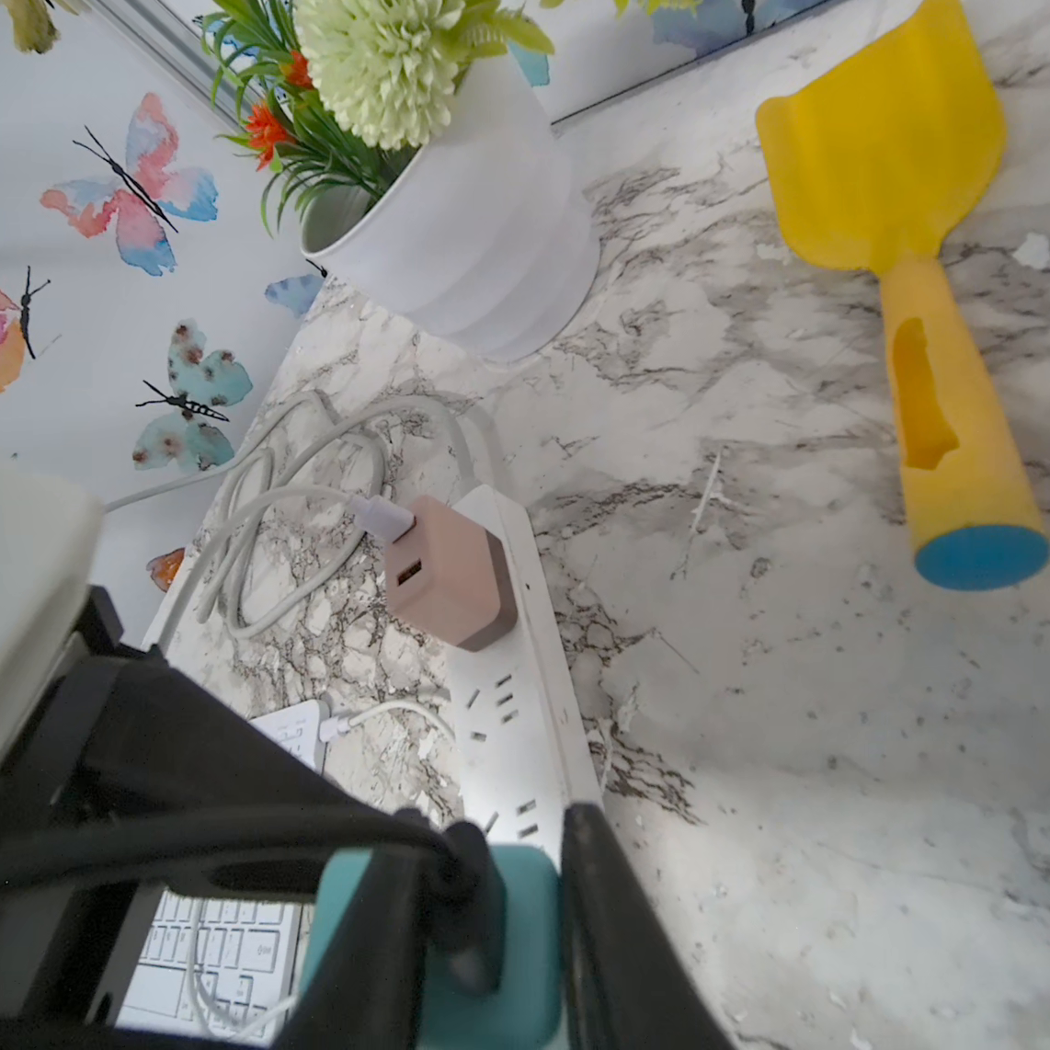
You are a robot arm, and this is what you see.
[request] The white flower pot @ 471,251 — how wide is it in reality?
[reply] 10.7 centimeters
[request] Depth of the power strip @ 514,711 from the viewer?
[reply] 21.7 centimeters
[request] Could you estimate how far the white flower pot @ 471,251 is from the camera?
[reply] 27.4 centimeters
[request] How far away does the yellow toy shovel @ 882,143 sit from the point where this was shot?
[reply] 22.4 centimeters
